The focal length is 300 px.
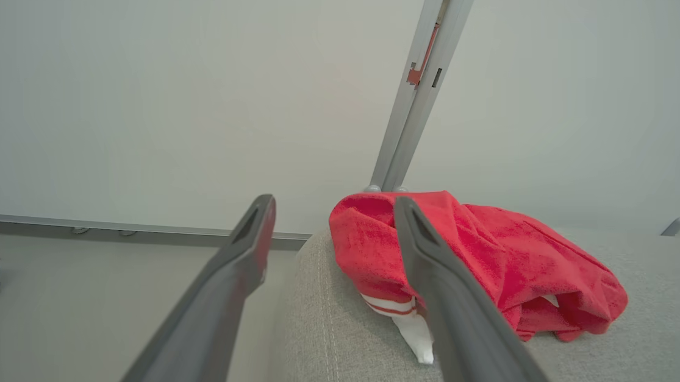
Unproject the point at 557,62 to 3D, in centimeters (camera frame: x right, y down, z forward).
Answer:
(41.2, -24.4, 56.8)

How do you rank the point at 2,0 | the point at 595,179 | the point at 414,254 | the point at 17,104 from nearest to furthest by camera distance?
the point at 414,254, the point at 2,0, the point at 17,104, the point at 595,179

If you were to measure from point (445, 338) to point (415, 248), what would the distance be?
2.4 cm

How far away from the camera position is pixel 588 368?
24.7 centimetres

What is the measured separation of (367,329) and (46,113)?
2.080 ft

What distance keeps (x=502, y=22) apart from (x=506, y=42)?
0.038 m

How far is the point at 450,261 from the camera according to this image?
80 millimetres

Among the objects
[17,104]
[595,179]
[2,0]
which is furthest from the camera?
[595,179]

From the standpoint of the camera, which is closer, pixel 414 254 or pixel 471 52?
pixel 414 254

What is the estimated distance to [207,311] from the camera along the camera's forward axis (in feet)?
0.218

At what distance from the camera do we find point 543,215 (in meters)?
0.803

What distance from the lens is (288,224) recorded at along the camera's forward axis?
2.304ft

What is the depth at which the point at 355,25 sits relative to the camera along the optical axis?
1.589 ft

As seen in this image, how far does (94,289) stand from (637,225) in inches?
55.07

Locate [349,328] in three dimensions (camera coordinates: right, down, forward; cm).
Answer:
(0.8, 12.1, 26.8)

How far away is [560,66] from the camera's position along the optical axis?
57.3 cm

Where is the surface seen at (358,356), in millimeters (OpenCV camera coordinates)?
(15, 134, 247)

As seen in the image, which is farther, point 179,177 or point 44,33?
point 179,177

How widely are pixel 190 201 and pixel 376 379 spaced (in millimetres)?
540

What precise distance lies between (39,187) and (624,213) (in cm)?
142.7

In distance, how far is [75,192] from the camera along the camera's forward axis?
1.873 ft

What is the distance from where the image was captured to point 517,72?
56.9 cm

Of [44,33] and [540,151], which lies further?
[540,151]
